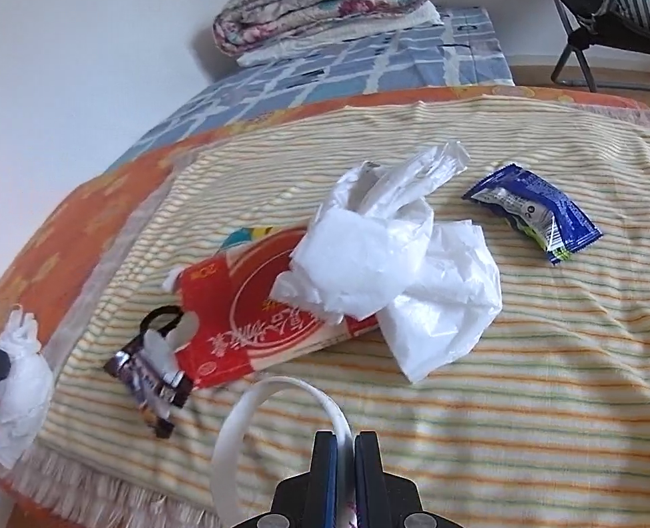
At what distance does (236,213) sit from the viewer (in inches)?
15.50

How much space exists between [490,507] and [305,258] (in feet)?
0.451

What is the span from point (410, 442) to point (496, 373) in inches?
2.25

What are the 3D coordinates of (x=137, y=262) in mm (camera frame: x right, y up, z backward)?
(-196, 8, -400)

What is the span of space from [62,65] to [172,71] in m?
0.443

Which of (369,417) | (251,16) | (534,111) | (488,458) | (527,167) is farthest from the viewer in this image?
(251,16)

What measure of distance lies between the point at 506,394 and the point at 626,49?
979 millimetres

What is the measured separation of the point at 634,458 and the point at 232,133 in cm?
66.6

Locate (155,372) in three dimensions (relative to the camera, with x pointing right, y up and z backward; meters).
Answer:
(-0.105, -0.063, -0.231)

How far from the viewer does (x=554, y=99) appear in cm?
42.1

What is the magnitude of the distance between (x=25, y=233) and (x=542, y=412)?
1.024m

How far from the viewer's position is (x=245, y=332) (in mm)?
235

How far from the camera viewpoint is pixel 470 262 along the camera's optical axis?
0.198 m

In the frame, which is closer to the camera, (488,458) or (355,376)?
(488,458)

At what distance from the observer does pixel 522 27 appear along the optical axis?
136.5 cm

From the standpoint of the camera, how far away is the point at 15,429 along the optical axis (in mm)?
173

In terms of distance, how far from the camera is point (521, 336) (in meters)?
0.205

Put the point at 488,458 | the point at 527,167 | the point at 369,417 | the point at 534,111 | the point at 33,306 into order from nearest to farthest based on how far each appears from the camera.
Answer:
the point at 488,458 < the point at 369,417 < the point at 527,167 < the point at 534,111 < the point at 33,306

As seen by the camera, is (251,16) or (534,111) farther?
(251,16)

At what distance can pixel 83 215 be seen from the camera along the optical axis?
68.0 cm

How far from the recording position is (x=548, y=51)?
1.392 m

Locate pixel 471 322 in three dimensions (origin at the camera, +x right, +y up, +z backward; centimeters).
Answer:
(7.5, -2.8, -19.9)

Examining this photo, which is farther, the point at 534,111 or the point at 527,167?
the point at 534,111
